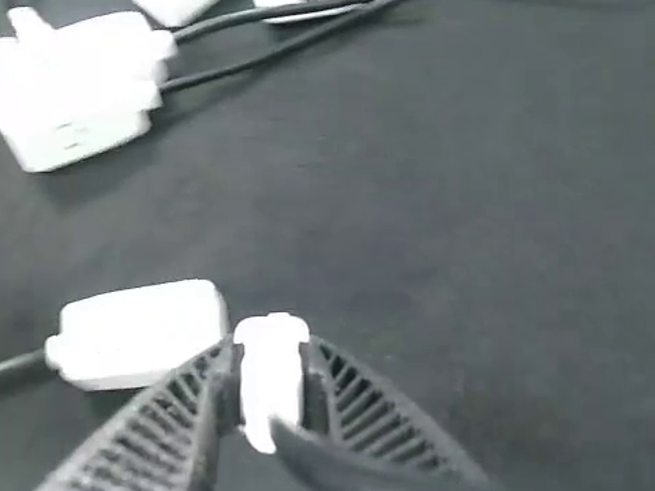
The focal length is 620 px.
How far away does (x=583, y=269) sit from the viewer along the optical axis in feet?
0.72

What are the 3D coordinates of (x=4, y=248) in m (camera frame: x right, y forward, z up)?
(-0.119, 0.226, -0.001)

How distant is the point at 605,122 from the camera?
24.6 centimetres

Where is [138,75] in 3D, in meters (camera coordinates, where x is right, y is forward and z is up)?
(-0.076, 0.248, 0.068)

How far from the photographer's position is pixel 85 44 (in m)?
0.24

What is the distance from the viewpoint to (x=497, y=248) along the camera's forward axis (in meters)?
0.22

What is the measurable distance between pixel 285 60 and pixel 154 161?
70 mm

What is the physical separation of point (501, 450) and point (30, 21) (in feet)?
0.77

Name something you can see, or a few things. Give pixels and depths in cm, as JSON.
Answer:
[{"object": "small white plug", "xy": [270, 345], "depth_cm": 12.5}]

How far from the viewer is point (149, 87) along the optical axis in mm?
246

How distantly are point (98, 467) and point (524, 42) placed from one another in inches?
9.42

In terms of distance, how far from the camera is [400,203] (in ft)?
0.76

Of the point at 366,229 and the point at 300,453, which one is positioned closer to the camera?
the point at 300,453

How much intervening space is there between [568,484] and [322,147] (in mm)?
144

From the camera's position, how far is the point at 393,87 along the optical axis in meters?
0.26

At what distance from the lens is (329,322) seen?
0.701 ft

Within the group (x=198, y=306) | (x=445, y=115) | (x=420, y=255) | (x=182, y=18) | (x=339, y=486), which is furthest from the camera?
(x=182, y=18)

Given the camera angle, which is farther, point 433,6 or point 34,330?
point 433,6
